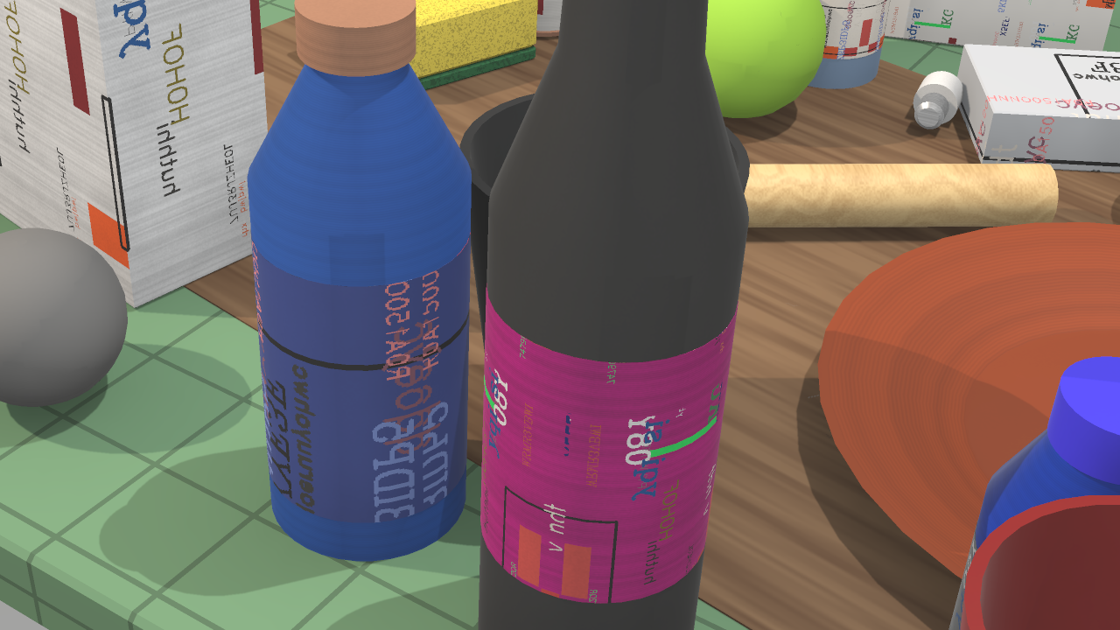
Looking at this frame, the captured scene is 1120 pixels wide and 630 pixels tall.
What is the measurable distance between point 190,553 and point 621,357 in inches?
6.82

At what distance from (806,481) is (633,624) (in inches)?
4.54

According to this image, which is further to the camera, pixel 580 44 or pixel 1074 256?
pixel 1074 256

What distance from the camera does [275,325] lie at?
1.403ft

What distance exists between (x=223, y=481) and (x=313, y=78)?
149 millimetres

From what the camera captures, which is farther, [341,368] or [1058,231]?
[1058,231]

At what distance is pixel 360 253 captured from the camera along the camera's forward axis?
403 mm

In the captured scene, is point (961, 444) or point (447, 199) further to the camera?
point (961, 444)

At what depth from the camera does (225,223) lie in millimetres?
576

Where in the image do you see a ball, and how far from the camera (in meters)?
(56, 317), 0.483 meters

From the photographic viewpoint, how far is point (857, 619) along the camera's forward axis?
17.85 inches

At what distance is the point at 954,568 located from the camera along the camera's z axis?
17.55 inches

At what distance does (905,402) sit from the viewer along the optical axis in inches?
20.47

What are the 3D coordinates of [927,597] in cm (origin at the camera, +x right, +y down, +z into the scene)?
(10.7, 8.2, 46.2)

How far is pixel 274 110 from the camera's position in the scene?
68.7cm

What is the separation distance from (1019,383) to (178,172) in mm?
297

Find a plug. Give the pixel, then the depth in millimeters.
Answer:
(937,99), 690 millimeters

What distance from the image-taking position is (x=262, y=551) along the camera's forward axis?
18.33 inches

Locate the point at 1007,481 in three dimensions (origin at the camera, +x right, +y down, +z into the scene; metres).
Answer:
(0.104, 0.039, 0.369)
